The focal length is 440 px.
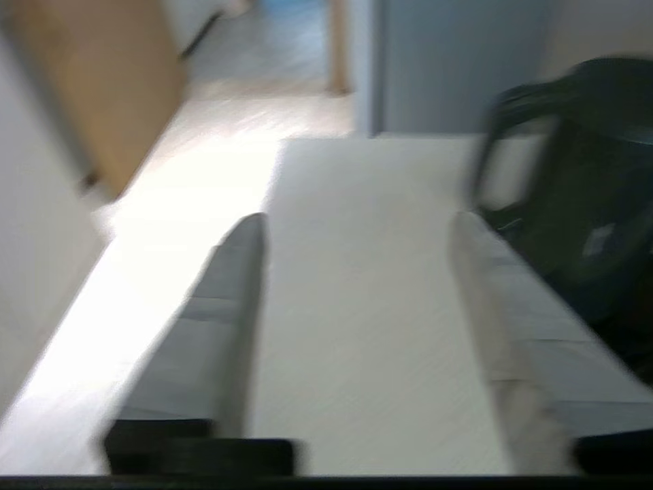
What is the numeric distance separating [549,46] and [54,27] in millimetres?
1858

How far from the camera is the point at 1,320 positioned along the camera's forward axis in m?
1.330

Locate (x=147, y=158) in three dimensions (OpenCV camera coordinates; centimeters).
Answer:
(-99.9, -47.6, 243.2)

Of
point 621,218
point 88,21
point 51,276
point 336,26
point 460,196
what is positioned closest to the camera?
point 621,218

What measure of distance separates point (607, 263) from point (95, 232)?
185.6cm

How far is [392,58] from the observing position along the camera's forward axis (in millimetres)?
1743

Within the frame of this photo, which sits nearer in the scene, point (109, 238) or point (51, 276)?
point (51, 276)

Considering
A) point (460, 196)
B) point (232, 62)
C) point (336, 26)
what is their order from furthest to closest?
point (232, 62)
point (336, 26)
point (460, 196)

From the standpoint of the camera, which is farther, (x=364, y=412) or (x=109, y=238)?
(x=109, y=238)

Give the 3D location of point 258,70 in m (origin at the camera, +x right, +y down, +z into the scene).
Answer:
(-0.497, -1.264, 3.206)

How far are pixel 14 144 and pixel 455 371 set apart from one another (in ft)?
4.981

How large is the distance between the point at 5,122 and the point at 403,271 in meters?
1.402

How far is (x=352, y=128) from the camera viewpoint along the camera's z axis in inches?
98.18

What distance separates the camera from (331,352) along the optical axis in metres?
0.479

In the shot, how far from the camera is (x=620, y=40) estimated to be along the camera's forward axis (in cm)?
162.5

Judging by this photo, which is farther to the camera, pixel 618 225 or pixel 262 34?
pixel 262 34

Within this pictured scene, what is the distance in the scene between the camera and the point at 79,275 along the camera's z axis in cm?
170.7

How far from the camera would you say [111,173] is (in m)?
2.093

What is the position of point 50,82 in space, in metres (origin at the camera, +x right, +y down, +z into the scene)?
(-1.079, -0.633, 1.697)

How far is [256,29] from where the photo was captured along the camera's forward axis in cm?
387.5

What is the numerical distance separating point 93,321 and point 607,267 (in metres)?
1.651

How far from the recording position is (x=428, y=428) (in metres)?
0.415

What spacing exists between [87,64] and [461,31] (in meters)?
1.553
